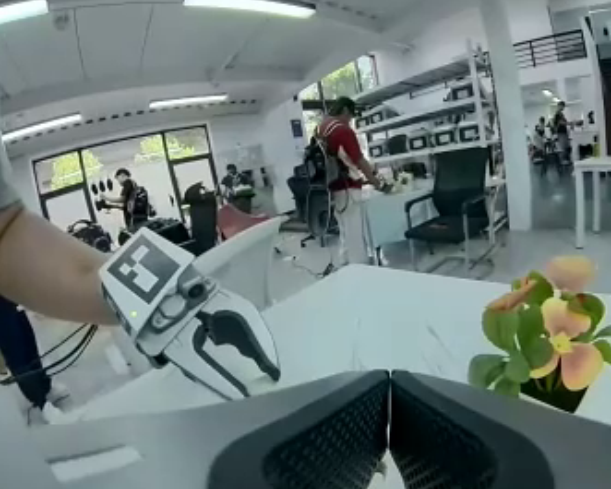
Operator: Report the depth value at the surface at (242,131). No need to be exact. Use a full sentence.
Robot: The estimated depth of the surface at (242,131) from the camera is 6.11 m.
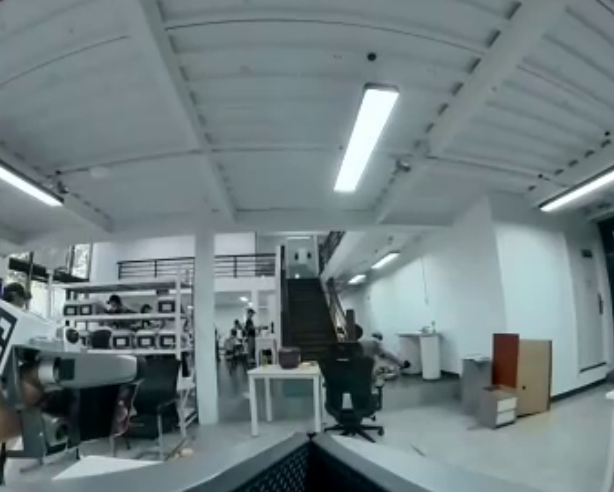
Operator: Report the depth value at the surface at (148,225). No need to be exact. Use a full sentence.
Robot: The estimated depth of the surface at (148,225) from the camera is 3.78 m.
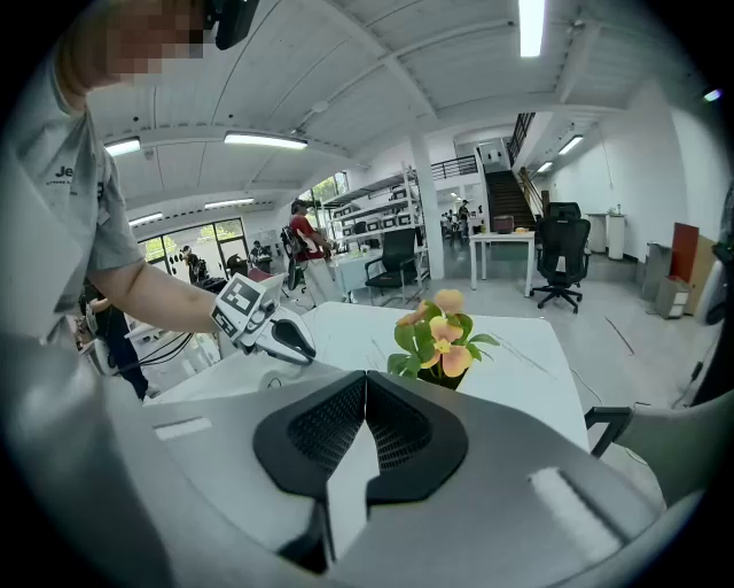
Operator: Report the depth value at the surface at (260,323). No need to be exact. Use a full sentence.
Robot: The estimated depth of the surface at (260,323) from the camera is 0.27 m.
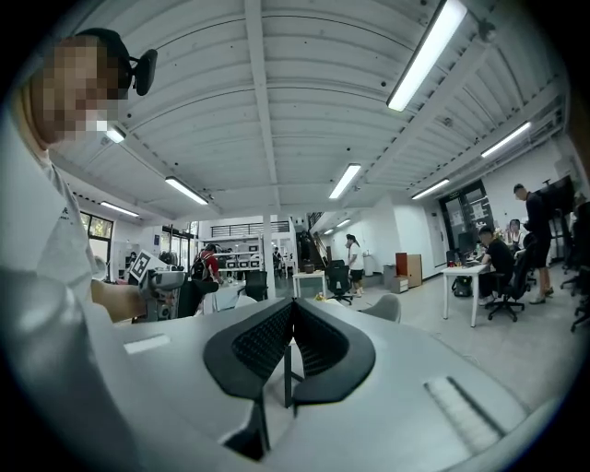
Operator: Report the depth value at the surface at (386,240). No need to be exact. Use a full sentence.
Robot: The estimated depth of the surface at (386,240) from the camera is 4.01 m.
